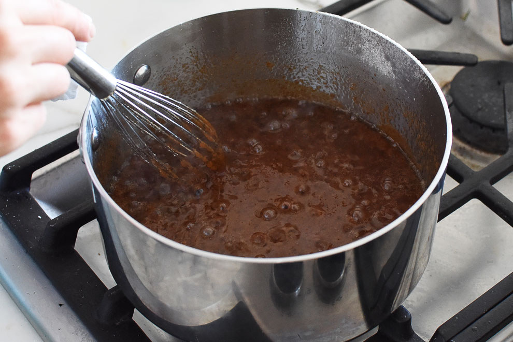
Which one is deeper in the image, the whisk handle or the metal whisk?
The metal whisk.
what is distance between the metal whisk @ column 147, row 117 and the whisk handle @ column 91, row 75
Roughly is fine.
Around 12 centimetres.
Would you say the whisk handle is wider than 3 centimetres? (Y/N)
N.
